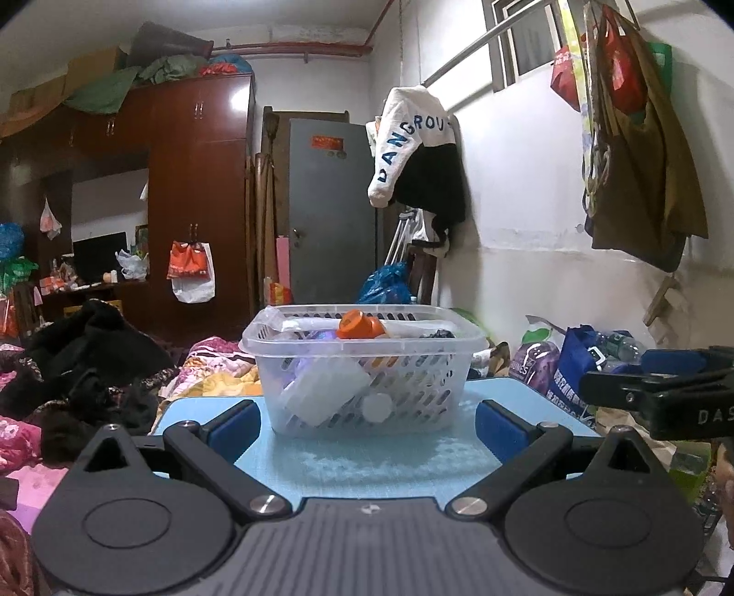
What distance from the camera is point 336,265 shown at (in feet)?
9.456

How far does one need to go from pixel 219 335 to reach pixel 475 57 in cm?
245.4

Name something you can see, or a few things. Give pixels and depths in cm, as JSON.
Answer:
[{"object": "white round lid", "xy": [377, 407], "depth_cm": 39.9}, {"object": "orange cap", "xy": [360, 324], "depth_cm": 38.4}, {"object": "translucent plastic basket", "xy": [415, 404], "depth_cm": 40.1}, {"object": "white rectangular container", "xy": [324, 390], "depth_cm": 38.0}, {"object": "pale blue tabletop", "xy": [372, 463], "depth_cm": 35.5}]

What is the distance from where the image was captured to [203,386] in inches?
39.55

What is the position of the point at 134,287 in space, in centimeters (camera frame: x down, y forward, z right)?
(-29.6, 217.9, -179.3)

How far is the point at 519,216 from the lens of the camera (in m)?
1.152

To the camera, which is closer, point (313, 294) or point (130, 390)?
point (130, 390)

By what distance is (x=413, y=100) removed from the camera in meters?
1.318

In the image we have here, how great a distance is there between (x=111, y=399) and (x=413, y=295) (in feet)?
5.177

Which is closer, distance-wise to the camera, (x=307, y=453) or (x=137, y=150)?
(x=307, y=453)

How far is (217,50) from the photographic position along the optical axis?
84.15 inches

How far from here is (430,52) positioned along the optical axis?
5.111 feet

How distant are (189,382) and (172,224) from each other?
5.493ft

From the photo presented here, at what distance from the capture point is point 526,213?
110.9cm

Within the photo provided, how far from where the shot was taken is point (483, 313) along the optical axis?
143.6cm

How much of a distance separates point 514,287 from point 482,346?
0.955 meters

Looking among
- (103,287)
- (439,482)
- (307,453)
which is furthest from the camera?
(103,287)

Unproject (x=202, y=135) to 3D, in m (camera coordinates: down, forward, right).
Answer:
(-1.415, 2.030, -1.224)
